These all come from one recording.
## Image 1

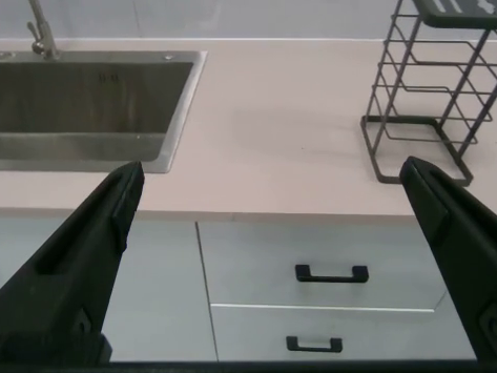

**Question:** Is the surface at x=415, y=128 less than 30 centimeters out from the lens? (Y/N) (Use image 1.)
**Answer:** N

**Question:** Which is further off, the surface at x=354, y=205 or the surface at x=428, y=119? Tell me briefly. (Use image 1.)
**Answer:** the surface at x=428, y=119

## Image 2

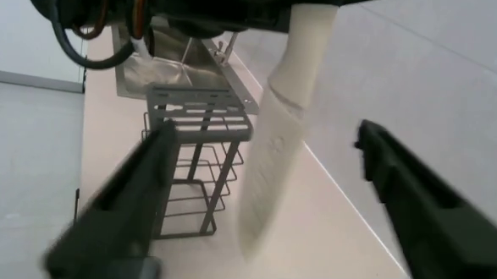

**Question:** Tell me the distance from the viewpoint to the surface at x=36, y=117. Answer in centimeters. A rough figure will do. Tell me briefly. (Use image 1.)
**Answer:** Around 75 centimeters.

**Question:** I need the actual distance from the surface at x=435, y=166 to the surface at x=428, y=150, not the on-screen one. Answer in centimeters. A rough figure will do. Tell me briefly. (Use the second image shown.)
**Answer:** Just about 3 centimeters.

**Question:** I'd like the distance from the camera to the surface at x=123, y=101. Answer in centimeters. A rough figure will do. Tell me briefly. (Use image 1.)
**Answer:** Roughly 73 centimeters.

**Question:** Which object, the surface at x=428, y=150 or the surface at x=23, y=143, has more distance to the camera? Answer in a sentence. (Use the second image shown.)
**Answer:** The surface at x=23, y=143, it's more distant.

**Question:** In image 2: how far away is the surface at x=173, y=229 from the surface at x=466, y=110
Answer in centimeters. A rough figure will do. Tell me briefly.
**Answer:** Looks like 51 centimeters.

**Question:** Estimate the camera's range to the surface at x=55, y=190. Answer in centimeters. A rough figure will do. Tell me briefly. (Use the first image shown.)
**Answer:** Around 39 centimeters.

